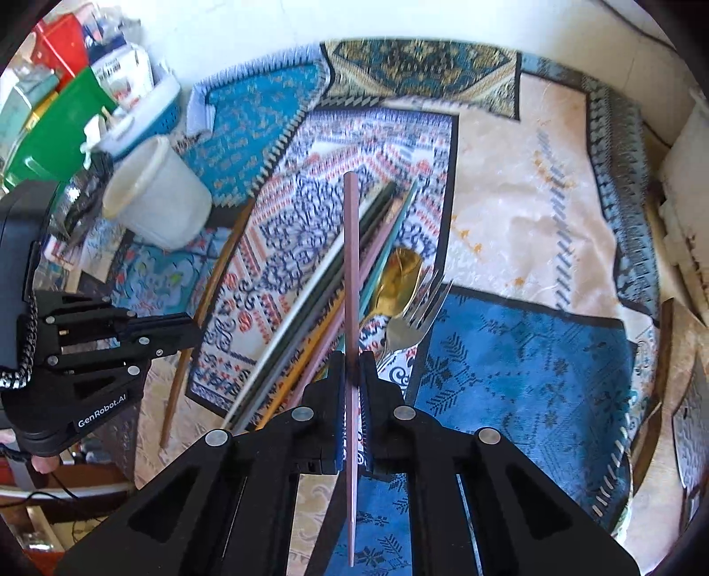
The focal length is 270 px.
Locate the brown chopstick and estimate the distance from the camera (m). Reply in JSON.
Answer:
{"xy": [213, 283], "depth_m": 0.224}

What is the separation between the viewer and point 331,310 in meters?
0.189

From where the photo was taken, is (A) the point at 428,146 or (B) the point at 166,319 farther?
(A) the point at 428,146

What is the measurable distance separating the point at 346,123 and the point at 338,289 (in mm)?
189

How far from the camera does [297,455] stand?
6.7cm

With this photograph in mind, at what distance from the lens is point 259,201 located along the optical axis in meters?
0.239

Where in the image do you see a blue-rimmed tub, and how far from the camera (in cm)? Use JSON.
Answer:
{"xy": [146, 114], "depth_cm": 27.0}

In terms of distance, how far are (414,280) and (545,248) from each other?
0.116m

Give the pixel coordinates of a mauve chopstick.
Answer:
(350, 265)

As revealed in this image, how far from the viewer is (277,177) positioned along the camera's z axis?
0.247 m

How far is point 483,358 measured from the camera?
16.2cm

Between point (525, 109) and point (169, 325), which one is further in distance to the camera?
point (525, 109)

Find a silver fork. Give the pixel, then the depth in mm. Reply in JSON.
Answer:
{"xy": [410, 318], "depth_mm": 180}

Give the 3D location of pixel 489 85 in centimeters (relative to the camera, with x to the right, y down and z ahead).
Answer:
(17.2, -25.0, 22.3)

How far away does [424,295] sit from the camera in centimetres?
18.2

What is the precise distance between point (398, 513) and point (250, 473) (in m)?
0.148

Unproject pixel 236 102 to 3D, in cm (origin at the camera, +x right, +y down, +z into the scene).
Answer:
(-17.6, -30.3, 33.2)

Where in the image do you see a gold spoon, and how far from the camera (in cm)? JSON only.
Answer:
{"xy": [399, 274], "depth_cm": 17.9}

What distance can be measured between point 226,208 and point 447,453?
0.275 m

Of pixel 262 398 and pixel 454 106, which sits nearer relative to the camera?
pixel 262 398

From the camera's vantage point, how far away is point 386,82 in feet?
0.888

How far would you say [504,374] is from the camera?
15.5cm
